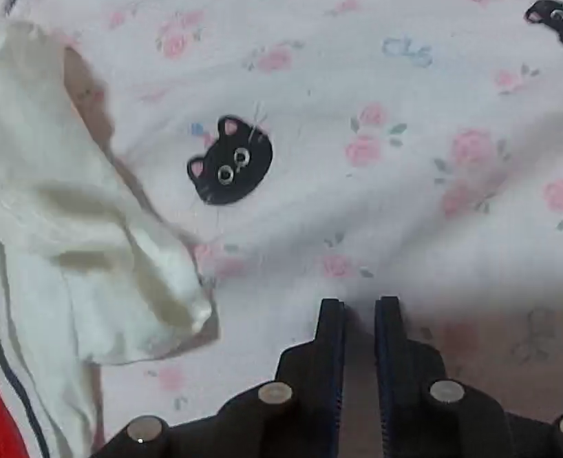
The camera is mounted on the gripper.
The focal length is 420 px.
Operator: what is distance between the point at x=93, y=350 and the point at x=359, y=87
Give it in millimeters.
Robot: That's roughly 133 millimetres.
Operator: Would you say the point at x=410, y=260 sits under 250 millimetres away from the camera?
Robot: yes
Operator: Given 70 millimetres, is the point at x=93, y=350 nearer the camera than that?
Robot: no
Operator: how far away is the point at x=484, y=67 from the point at x=73, y=335
Give it in millimeters.
Robot: My estimate is 180 millimetres.
Operator: How far back from the lens is the point at x=73, y=335? Give it in millimeters.
Robot: 142 millimetres or so.
Operator: What depth would a depth sensor at the camera report for the point at x=529, y=271? Give it in millimeters.
Robot: The camera is 114 millimetres from the point at x=529, y=271.
